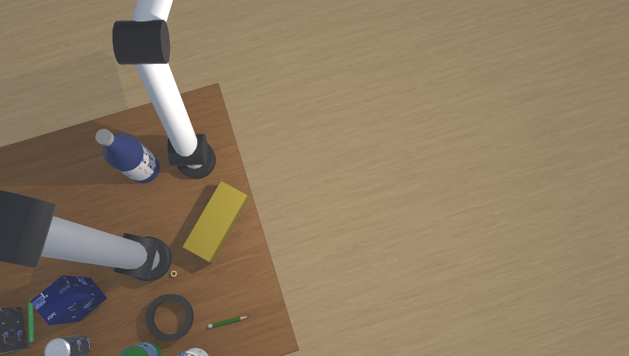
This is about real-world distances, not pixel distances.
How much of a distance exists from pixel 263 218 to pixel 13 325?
93.5 cm

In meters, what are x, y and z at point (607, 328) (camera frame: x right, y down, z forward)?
(0.972, 0.498, 2.110)

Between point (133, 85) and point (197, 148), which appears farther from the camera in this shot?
point (133, 85)

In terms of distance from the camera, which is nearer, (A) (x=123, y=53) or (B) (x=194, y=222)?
(A) (x=123, y=53)

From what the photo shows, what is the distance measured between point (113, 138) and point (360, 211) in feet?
3.65

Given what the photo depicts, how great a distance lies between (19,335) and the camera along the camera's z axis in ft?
4.61

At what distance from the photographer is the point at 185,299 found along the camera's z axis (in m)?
1.45

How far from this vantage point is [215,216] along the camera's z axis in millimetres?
1433

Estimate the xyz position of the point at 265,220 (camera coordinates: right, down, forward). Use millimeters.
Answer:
(-165, 145, 2165)

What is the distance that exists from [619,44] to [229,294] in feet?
5.61

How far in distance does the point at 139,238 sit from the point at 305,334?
36.79 inches

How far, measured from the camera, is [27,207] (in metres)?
0.78

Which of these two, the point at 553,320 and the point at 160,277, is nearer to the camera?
the point at 160,277

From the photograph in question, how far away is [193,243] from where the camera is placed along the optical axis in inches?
55.96

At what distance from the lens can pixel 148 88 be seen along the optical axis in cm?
111.2

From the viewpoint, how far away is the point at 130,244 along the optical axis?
1215 mm

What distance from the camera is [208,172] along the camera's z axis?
148.5 cm
